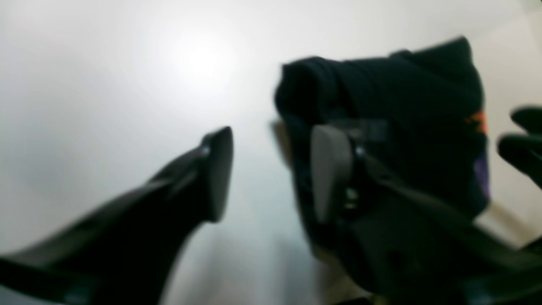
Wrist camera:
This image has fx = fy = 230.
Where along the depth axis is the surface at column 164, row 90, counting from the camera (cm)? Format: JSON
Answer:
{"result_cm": 20.0}
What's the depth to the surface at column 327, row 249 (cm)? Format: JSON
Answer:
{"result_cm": 21.2}
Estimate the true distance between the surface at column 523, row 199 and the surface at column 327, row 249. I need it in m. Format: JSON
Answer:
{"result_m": 0.253}
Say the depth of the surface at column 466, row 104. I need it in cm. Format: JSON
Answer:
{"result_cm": 23.9}
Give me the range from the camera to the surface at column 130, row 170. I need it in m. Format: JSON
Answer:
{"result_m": 0.186}
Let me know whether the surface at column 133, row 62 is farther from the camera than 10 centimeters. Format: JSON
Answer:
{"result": true}
